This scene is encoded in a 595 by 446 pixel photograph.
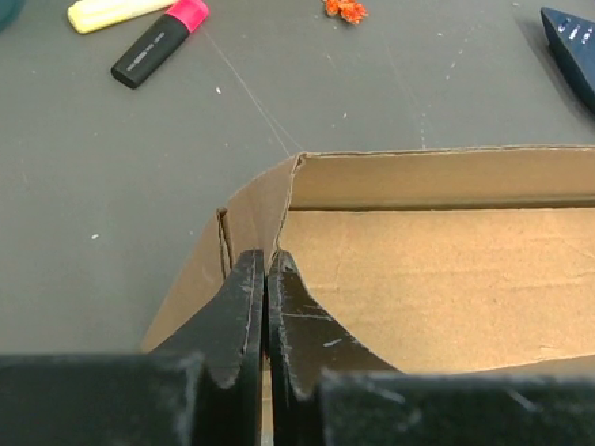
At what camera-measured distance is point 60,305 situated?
308 millimetres

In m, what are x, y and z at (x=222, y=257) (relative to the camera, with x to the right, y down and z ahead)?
(-0.023, 0.010, 0.161)

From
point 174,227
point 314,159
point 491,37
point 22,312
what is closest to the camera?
point 314,159

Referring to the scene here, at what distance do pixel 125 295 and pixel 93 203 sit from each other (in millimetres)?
67

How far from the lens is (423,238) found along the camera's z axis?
190 mm

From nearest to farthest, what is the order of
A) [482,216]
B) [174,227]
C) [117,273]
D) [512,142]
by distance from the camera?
[482,216], [117,273], [174,227], [512,142]

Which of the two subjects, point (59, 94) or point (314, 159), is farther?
point (59, 94)

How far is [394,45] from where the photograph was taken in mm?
531

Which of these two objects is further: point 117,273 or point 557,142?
point 557,142

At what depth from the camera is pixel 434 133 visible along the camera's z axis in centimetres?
49.5

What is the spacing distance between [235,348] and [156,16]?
16.11 inches

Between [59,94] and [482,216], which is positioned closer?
[482,216]

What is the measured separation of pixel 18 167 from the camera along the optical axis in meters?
0.332

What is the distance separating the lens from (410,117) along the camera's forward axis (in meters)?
0.492

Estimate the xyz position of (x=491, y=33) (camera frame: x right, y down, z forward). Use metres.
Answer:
(0.219, -0.216, 0.605)

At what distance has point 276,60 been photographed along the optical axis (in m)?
0.460

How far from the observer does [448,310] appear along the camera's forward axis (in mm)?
182

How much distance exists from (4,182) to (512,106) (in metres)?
0.481

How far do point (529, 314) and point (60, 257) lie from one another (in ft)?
0.854

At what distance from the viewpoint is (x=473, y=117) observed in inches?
20.71

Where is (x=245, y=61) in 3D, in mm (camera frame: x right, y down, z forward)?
(-45, -138, 445)

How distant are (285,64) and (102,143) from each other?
182 millimetres

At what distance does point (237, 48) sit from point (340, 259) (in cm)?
32.5
